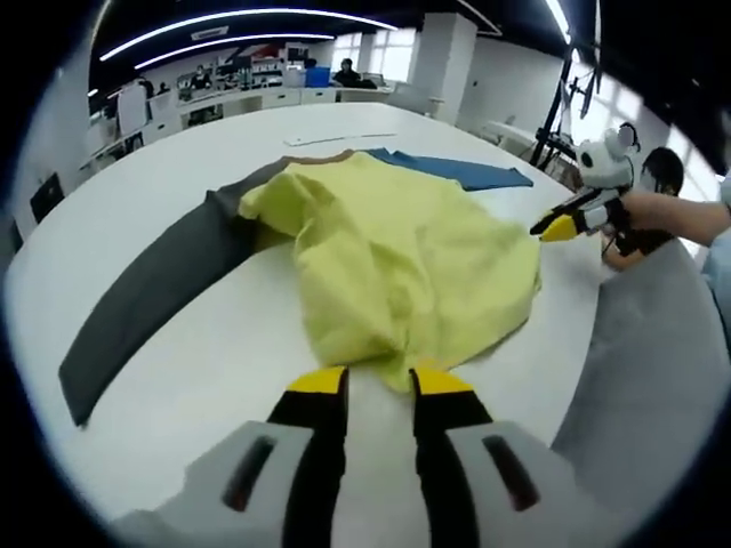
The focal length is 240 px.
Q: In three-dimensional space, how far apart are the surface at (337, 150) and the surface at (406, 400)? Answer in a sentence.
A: From the surface at (337, 150) to the surface at (406, 400) it is 428 mm.
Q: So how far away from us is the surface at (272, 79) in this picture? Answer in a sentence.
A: From where the picture was taken, the surface at (272, 79) is about 3878 mm away.
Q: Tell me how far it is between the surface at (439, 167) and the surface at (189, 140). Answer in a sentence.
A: Measured in 3D, the distance from the surface at (439, 167) to the surface at (189, 140) is 703 mm.
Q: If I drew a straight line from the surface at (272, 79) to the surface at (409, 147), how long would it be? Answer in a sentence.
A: Measured in 3D, the distance from the surface at (272, 79) to the surface at (409, 147) is 5852 mm.
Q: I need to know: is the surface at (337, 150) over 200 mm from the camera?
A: Yes.
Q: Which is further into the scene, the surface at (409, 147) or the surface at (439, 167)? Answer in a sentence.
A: Checking the surface at (409, 147) against the surface at (439, 167), the farther from the camera turns out to be the surface at (409, 147).
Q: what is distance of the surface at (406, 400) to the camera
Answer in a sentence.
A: Relative to the camera, the surface at (406, 400) sits at a depth of 134 mm.
